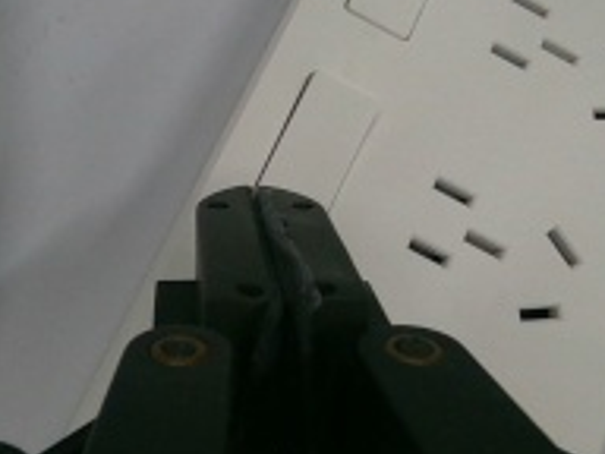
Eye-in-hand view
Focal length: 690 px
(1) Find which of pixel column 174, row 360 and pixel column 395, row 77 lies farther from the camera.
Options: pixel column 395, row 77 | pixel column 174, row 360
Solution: pixel column 395, row 77
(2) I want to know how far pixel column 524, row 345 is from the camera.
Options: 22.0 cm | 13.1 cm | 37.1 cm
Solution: 13.1 cm
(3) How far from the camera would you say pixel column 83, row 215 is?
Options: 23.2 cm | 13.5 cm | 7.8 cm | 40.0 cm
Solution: 13.5 cm
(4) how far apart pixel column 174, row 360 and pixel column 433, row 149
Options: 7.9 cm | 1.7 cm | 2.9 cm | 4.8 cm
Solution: 7.9 cm
